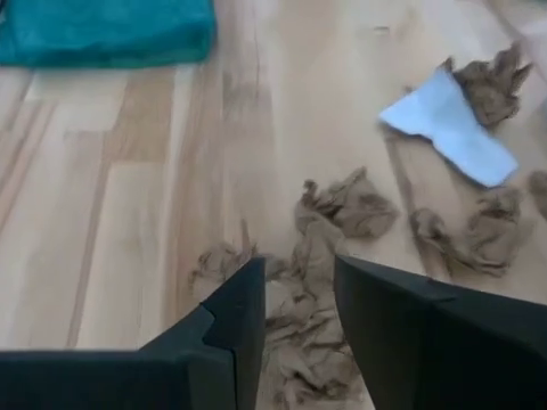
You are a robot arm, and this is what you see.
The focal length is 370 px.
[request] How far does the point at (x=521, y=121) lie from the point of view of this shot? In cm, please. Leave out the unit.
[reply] 33.1
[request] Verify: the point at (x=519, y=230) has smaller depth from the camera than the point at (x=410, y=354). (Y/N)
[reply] N
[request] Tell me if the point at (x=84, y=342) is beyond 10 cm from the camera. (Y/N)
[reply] Y
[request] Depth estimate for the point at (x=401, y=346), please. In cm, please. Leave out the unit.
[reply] 6.6
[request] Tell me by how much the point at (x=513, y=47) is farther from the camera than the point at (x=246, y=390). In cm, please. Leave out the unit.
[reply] 23.3
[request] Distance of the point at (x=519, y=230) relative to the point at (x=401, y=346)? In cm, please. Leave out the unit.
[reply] 21.7
